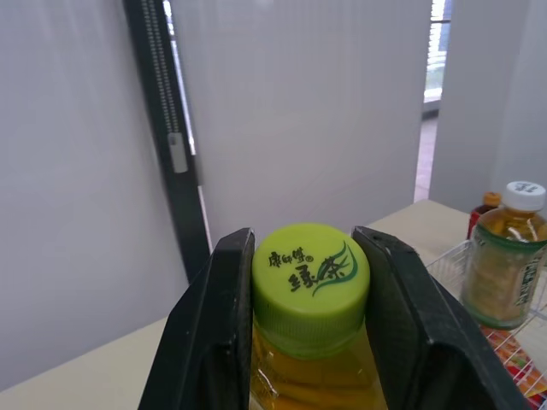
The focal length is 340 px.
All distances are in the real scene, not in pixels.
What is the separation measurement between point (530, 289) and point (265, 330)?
1.129 feet

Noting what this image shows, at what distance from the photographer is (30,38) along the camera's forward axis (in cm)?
49.2

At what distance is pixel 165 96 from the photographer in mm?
598

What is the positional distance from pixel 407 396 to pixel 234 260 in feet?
0.145

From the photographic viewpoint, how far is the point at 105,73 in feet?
1.822

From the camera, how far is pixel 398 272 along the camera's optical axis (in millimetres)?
71

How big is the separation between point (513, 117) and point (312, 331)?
1.050 m

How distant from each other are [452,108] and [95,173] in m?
0.950

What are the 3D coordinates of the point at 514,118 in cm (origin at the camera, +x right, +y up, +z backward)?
(63.5, 23.5, -88.3)

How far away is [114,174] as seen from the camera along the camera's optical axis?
623 mm

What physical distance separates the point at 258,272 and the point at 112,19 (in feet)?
2.001

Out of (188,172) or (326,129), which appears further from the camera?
(326,129)

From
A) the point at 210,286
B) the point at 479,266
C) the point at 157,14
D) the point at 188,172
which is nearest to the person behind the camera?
the point at 210,286

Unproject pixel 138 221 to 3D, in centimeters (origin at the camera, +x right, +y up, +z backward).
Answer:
(-27.6, -3.1, -68.1)

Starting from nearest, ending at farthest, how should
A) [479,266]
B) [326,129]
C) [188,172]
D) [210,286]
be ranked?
[210,286]
[479,266]
[188,172]
[326,129]

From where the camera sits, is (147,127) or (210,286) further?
(147,127)

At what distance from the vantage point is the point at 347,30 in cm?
77.8

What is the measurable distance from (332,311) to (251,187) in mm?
719

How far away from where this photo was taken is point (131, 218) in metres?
0.670

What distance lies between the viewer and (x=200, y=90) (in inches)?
25.42

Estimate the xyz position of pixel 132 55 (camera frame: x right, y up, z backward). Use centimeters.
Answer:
(-24.2, 25.6, -56.7)

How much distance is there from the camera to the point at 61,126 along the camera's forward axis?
54.9cm

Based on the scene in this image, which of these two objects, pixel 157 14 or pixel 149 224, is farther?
pixel 149 224
